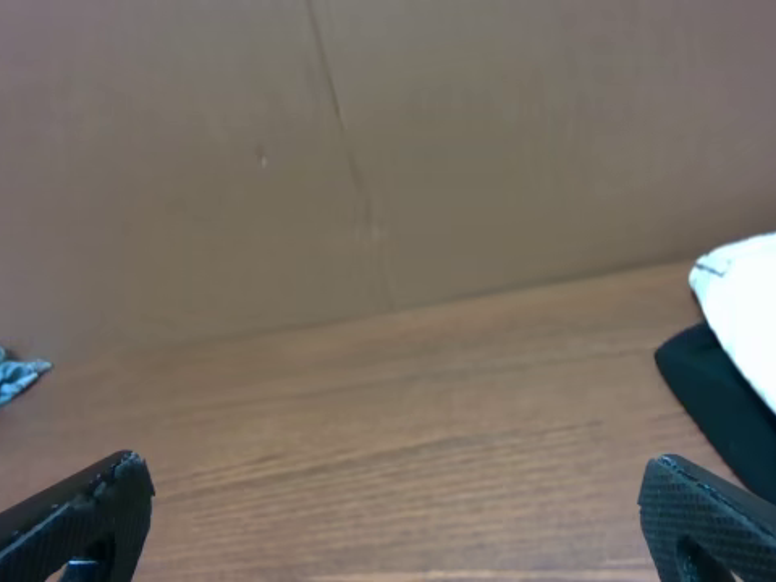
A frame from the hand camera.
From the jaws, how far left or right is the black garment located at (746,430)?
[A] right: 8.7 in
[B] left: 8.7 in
A
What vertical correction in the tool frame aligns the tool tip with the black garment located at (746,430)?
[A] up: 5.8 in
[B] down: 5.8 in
B
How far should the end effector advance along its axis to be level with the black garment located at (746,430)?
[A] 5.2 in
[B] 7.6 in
B
